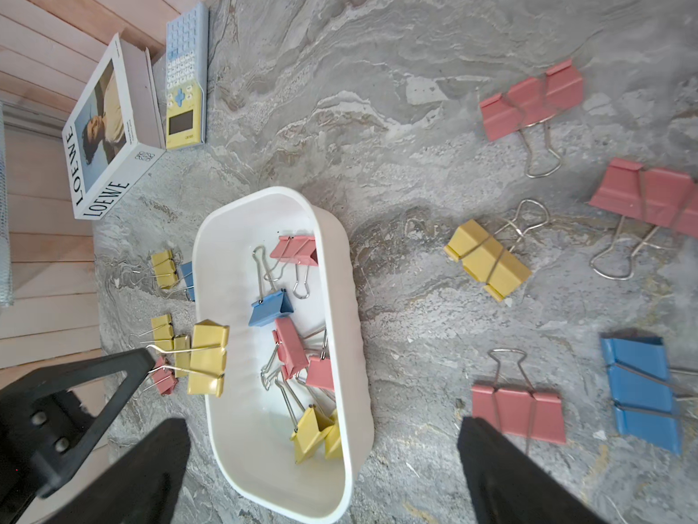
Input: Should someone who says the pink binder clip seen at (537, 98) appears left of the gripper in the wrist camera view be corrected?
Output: yes
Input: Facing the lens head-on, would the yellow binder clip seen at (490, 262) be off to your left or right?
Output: left
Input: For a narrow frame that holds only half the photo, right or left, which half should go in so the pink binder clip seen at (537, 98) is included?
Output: right
